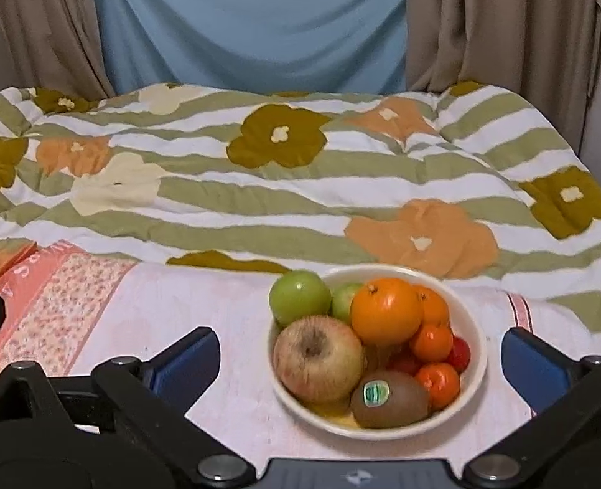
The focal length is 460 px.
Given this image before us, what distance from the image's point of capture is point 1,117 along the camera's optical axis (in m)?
1.200

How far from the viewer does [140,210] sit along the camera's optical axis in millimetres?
971

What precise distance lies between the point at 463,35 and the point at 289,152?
0.607 metres

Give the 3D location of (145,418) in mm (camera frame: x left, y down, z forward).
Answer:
(27, 30, 73)

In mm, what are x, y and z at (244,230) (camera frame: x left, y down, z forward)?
(108, -26, 889)

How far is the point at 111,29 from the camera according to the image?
5.020ft

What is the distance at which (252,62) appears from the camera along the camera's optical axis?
1.563 m

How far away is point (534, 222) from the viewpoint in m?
0.821

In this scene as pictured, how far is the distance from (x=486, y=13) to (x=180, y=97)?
925mm

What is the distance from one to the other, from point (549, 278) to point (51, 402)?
77.7cm

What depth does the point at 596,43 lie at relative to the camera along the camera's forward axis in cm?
111.0

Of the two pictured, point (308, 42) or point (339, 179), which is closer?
point (339, 179)

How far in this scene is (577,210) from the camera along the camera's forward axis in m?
0.819

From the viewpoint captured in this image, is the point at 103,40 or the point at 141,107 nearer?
the point at 141,107

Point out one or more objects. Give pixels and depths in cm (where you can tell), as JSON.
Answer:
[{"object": "green apple", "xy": [299, 298], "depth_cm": 40.5}, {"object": "pink towel", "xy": [226, 326]}]

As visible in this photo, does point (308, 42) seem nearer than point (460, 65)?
No

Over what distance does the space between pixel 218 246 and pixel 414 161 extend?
0.452 metres

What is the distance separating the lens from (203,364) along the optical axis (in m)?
0.120
